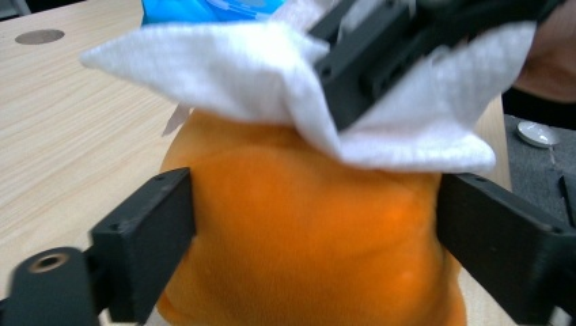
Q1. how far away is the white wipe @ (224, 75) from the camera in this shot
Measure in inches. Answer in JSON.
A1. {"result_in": 3.0}

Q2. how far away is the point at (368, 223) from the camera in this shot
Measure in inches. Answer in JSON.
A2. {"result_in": 2.9}

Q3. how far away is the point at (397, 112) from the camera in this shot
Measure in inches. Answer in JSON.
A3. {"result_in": 3.5}

